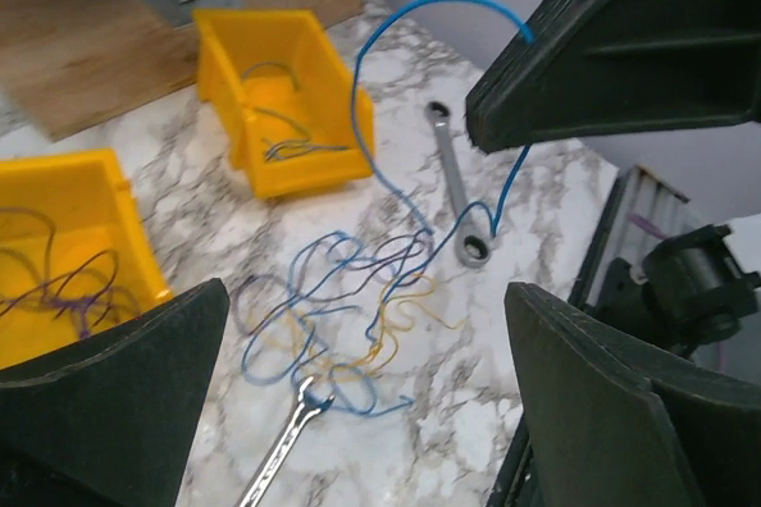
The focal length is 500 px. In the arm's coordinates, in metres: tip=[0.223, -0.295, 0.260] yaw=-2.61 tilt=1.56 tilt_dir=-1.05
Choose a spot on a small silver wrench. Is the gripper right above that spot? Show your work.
Small silver wrench: pixel (305, 410)
Spot straight below the gripper: (252, 480)
Error right in the image ≈ 0.030 m
Error up in the image ≈ 0.049 m
Image right, in the arm's axes = (cos(yaw), sin(yaw)) = (cos(-2.61), sin(-2.61)) = (-0.862, -0.507)
Image up, in the arm's axes = (-sin(yaw), cos(yaw)) = (0.507, -0.862)
Move = error right × image right + error up × image up = 0.030 × (-0.862, -0.507) + 0.049 × (0.507, -0.862) = (-0.001, -0.057) m
Target = tip + move = (0.223, -0.295) + (-0.001, -0.057) = (0.222, -0.352) m
Distance to move = √((-0.001)² + (-0.057)²) = 0.057 m
Lined up (within 0.02 m)? 0.057 ≥ 0.02, so no
